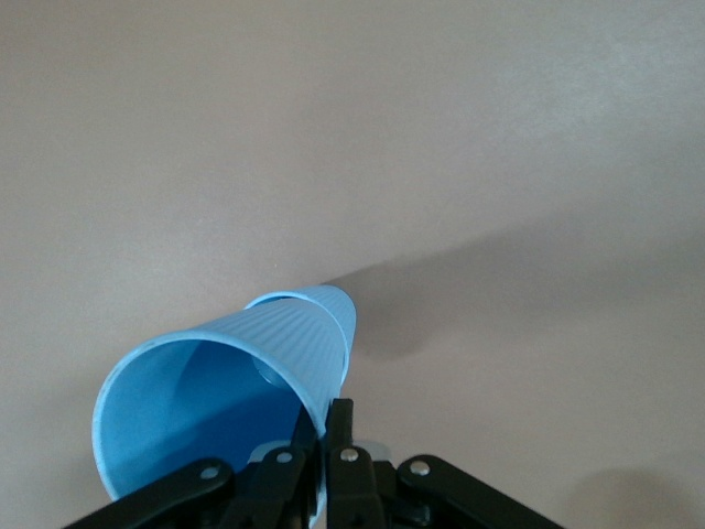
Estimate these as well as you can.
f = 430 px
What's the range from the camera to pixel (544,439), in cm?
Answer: 36.8 cm
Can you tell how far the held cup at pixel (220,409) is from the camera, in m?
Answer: 0.202 m
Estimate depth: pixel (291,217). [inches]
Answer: 14.9 in
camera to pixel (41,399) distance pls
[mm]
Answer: 455 mm
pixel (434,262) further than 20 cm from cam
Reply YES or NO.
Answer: YES
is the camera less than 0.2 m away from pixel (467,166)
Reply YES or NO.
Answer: NO
